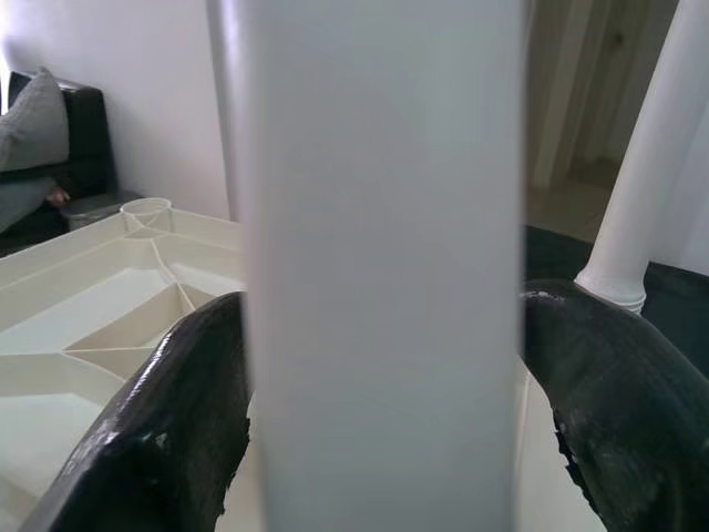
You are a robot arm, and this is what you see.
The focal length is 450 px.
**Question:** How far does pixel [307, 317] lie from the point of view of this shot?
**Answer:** Approx. 61 mm.

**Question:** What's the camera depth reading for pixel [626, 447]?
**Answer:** Approx. 62 mm.

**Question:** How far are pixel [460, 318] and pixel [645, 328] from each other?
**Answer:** Approx. 29 mm.

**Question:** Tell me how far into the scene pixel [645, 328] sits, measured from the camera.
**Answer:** Approx. 66 mm.

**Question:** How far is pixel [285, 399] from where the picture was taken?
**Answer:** Approx. 65 mm.

